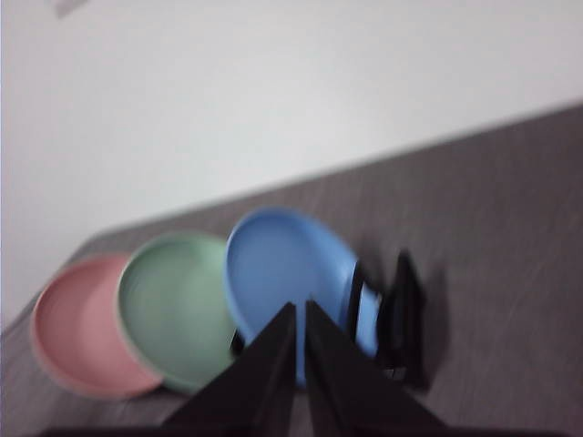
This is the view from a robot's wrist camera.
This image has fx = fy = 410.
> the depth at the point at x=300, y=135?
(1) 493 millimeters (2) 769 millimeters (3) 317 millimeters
2
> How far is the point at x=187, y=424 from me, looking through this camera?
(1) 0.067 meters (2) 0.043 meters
1
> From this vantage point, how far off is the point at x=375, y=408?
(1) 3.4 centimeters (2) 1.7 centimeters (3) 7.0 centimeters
3
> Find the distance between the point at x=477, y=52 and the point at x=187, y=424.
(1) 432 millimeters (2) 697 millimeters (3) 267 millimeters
2
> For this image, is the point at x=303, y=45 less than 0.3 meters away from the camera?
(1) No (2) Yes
1
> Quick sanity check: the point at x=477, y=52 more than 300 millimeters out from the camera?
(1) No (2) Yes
2
